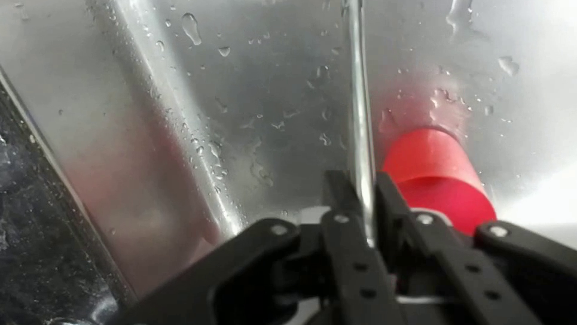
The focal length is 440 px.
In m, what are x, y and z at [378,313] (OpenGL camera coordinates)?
(0.017, -0.028, -0.083)

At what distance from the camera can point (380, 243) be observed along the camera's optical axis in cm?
15.0

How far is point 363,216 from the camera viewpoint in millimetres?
146

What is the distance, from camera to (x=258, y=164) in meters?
0.38

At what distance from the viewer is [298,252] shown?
12.0 cm

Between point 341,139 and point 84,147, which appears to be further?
point 341,139

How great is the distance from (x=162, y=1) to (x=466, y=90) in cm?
22.8

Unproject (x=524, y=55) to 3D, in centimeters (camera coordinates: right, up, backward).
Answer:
(15.4, 7.0, -28.8)

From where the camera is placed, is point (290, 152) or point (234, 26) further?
point (290, 152)

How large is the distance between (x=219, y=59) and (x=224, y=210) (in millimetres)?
139

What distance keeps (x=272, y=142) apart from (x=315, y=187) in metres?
0.06

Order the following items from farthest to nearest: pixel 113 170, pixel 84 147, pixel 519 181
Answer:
1. pixel 519 181
2. pixel 113 170
3. pixel 84 147

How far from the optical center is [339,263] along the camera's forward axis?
0.10 meters

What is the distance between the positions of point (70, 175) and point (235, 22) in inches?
6.10

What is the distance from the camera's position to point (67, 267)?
0.29m

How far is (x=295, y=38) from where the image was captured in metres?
0.32

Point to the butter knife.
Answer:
(359, 86)

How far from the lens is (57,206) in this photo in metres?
0.26
